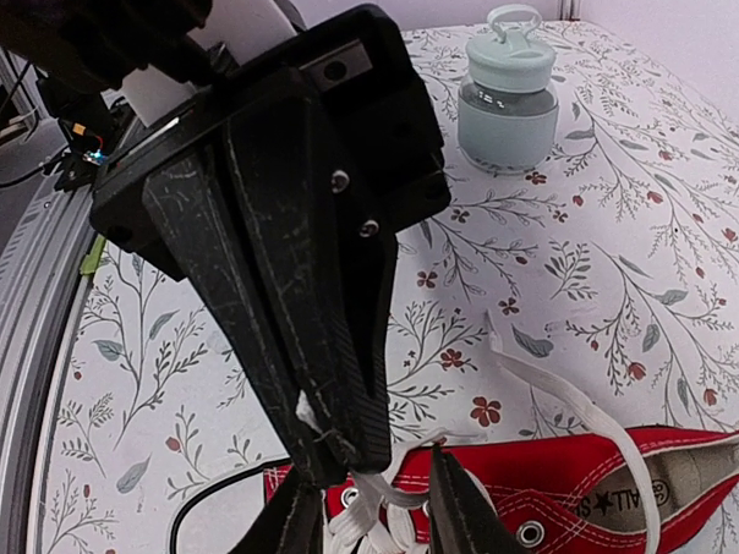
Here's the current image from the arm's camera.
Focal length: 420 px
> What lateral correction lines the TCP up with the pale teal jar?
right by 10.0cm
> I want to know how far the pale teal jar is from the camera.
around 27.3cm
